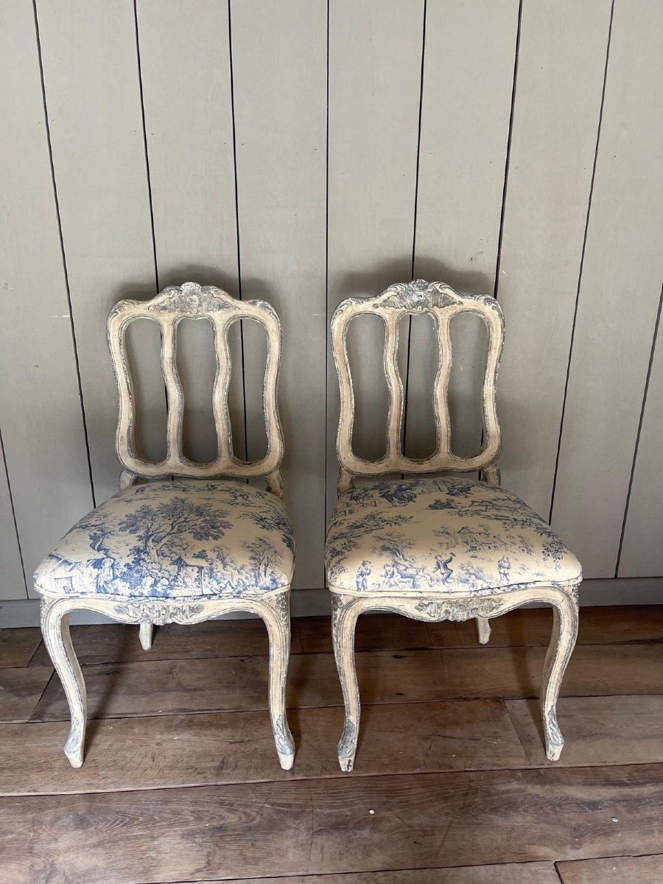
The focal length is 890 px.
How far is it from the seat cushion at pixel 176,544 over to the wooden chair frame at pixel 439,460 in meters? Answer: 0.61
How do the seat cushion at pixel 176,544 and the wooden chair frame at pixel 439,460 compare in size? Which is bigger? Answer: wooden chair frame
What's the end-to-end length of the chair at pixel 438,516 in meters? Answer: 0.93
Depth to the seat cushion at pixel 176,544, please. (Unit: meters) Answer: 1.62
